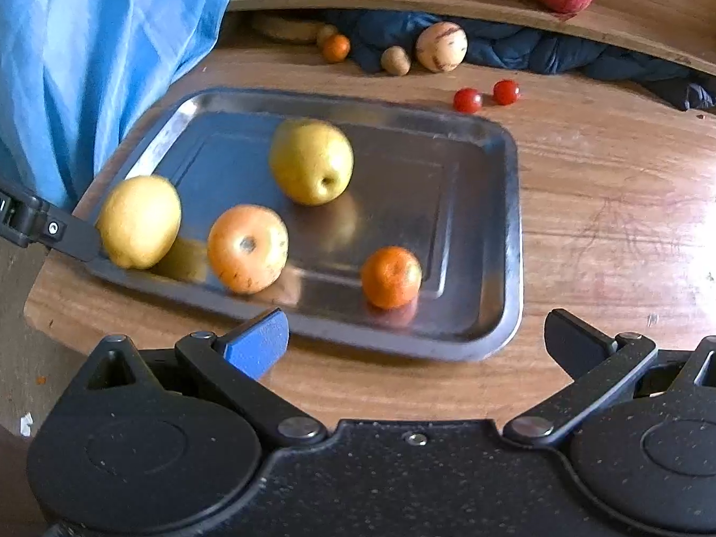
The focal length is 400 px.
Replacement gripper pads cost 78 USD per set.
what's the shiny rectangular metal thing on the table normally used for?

It's a tray, used for holding, carrying or serving food and other items.

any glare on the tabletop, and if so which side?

yes, on the right side

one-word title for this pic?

Fruit

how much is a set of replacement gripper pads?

78 USD

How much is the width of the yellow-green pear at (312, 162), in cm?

5.4cm.

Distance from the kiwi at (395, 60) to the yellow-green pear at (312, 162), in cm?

17.5cm.

